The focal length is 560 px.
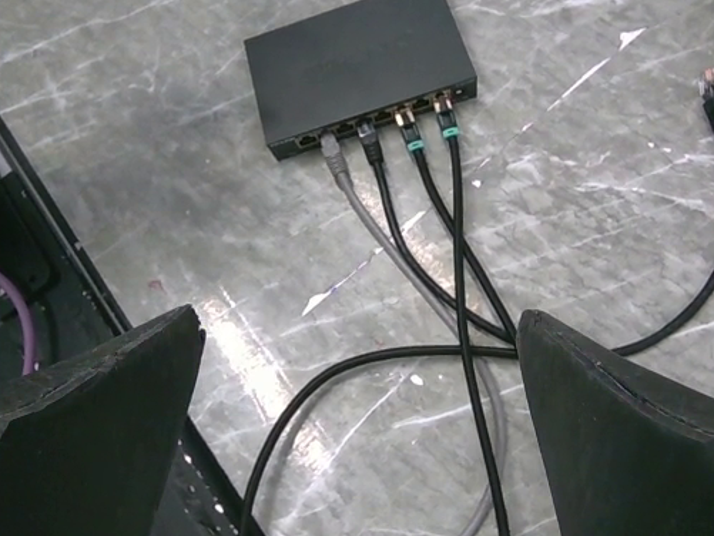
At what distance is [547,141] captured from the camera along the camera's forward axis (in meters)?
0.390

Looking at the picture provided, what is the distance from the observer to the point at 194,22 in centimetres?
48.7

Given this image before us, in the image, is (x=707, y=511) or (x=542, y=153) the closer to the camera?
(x=707, y=511)

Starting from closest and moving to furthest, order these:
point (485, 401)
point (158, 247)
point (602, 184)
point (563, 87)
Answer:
point (485, 401) < point (602, 184) < point (563, 87) < point (158, 247)

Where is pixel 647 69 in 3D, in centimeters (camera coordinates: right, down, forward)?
(21.0, -14.4, 39.2)

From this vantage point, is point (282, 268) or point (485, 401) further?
point (282, 268)

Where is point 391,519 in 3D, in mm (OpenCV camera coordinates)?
(21, 151, 340)

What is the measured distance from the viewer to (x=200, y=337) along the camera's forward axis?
156 millimetres

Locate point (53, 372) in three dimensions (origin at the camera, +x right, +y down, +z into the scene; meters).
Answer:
(-0.053, 0.018, 0.099)

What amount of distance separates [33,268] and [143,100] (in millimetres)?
161

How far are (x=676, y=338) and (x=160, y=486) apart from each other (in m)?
0.319

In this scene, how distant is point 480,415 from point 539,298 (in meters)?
0.088

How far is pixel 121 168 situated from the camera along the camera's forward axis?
456mm

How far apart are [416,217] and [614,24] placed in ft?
0.693

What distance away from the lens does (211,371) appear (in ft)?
1.282

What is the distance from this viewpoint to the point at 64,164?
470mm

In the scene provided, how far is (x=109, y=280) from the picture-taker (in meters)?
0.428

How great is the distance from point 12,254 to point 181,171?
0.146 meters

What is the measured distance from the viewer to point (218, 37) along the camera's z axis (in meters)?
0.477

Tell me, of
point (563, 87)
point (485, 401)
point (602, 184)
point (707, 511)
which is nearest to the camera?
point (707, 511)

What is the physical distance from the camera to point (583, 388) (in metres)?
0.102

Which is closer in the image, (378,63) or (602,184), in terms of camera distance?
(602,184)

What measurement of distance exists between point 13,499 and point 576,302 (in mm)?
334
